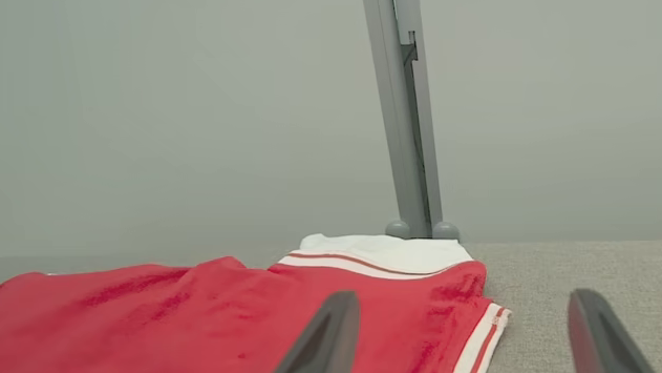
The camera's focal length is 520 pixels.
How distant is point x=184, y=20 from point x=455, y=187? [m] 0.427 m
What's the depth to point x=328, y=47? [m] 0.728 m
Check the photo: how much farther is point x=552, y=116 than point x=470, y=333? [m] 0.355 m
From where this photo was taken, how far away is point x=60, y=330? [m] 0.379 m
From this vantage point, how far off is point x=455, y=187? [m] 0.725 m
